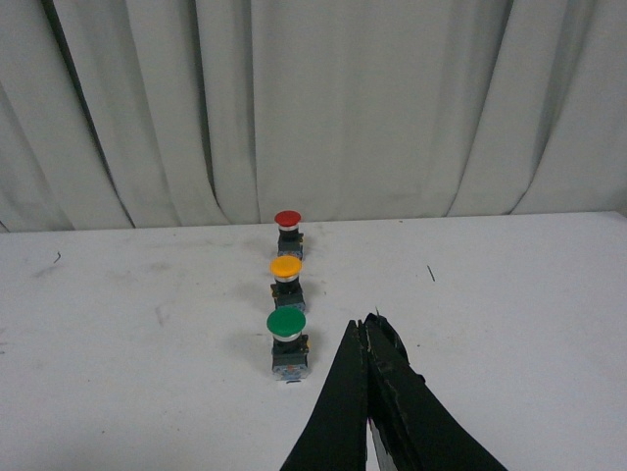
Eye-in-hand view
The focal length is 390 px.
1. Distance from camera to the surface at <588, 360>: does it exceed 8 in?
yes
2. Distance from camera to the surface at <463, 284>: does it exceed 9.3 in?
yes
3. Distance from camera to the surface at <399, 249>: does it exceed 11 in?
yes
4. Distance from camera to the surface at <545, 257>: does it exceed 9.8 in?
yes
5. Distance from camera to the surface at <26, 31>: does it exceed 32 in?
no
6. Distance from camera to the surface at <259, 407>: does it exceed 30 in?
no
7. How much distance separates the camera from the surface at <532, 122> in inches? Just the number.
23.2
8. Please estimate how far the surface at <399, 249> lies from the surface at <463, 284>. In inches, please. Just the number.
4.6
